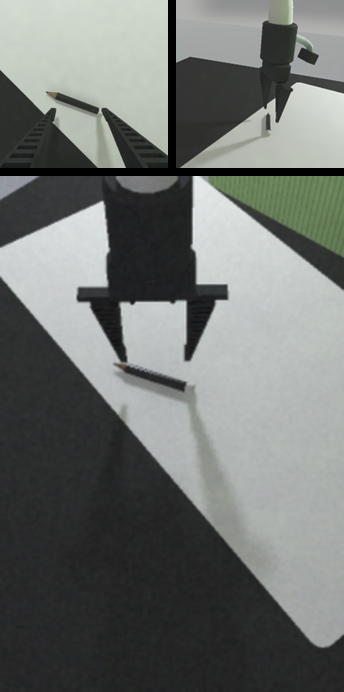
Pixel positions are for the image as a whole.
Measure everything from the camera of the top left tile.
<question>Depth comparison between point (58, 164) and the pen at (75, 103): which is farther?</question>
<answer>Point (58, 164).</answer>
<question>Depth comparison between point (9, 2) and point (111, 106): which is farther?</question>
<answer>Point (111, 106).</answer>
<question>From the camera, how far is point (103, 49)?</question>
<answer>13.2 cm.</answer>
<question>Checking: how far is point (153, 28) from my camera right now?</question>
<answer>13.1 cm.</answer>
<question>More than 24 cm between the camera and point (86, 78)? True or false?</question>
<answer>False.</answer>
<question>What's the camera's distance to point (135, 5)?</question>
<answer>11.9 cm.</answer>
